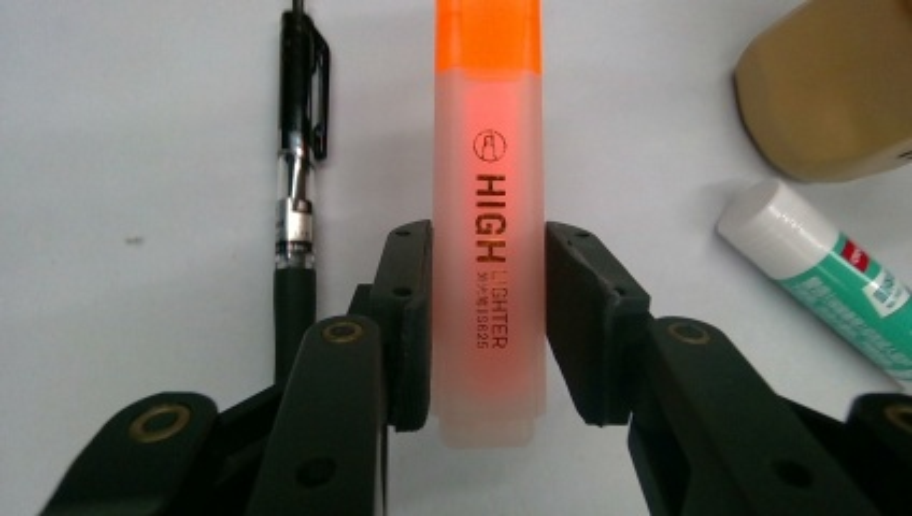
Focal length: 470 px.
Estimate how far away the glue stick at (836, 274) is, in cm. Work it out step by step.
Physical span ≈ 2.6 cm
Edges: (808, 309), (859, 247)
Span in the image = √((859 - 808)² + (309 - 247)²) = 80 px
Depth = focal length × physical span / span in the image = 470 × 2.6 / 80 = 15.3 cm
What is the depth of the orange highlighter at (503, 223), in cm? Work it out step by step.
Physical span ≈ 2.2 cm
Edges: (435, 223), (543, 223)
Span in the image = 543 - 435 = 108 px
Depth = focal length × physical span / span in the image = 470 × 2.2 / 108 = 9.6 cm
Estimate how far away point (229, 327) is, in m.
0.14
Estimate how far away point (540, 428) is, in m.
0.15
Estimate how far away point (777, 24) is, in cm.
17.0
